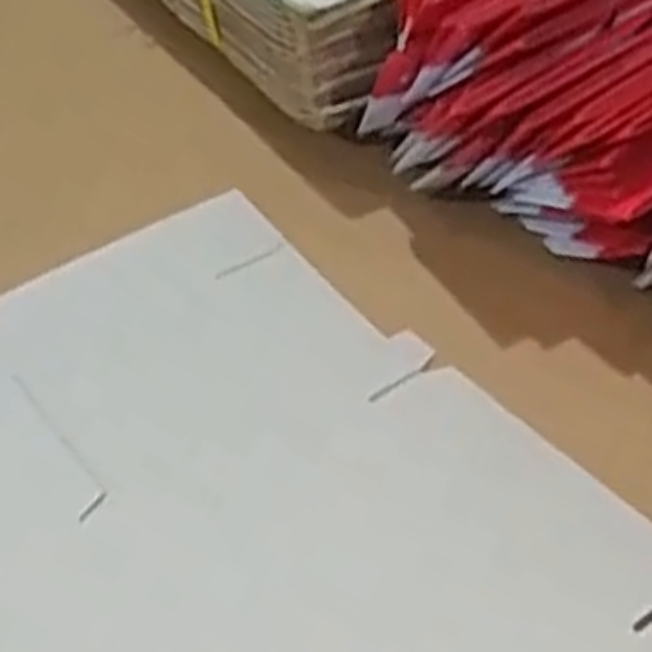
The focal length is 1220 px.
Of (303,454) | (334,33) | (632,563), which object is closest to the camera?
(632,563)

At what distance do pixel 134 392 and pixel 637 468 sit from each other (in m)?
0.254

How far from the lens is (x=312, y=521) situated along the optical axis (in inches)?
22.82

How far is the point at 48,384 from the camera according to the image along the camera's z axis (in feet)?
2.102

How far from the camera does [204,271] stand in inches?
27.41

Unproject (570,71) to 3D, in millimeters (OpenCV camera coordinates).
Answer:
(127, -132, 624)

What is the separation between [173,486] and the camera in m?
0.596

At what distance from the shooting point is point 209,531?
57.8cm

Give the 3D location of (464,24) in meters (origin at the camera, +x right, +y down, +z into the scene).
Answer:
(0.073, -0.158, 0.629)

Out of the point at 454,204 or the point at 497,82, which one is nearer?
the point at 497,82

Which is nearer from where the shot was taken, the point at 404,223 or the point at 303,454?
the point at 303,454

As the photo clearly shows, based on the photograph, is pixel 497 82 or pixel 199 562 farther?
pixel 497 82

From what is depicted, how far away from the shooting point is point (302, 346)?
0.658m

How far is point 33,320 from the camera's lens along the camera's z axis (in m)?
0.672

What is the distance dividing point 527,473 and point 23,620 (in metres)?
0.241

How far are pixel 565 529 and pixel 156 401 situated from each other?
0.213m

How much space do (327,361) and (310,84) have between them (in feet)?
0.594

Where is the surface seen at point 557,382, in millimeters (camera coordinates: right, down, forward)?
(120, 29, 640)

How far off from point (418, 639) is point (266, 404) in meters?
0.154

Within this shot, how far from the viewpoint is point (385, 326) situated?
67.1 cm

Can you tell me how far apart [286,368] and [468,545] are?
0.468ft

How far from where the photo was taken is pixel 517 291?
26.92 inches

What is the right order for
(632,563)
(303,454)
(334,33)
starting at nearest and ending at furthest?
(632,563), (303,454), (334,33)
